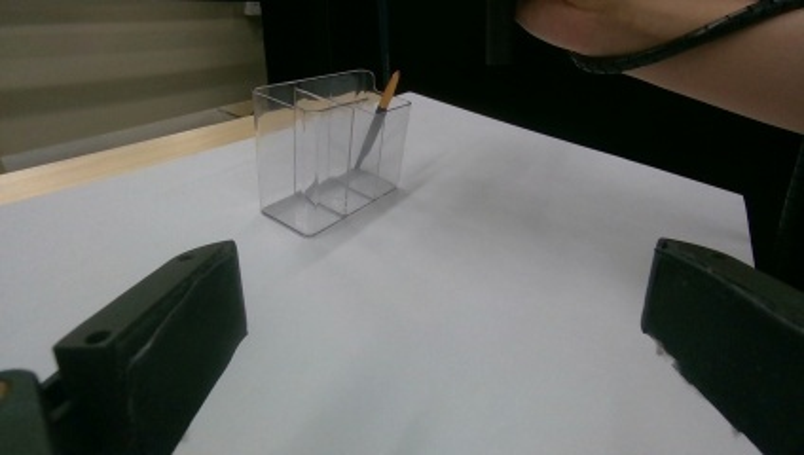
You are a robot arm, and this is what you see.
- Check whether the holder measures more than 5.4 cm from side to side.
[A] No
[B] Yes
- [B]
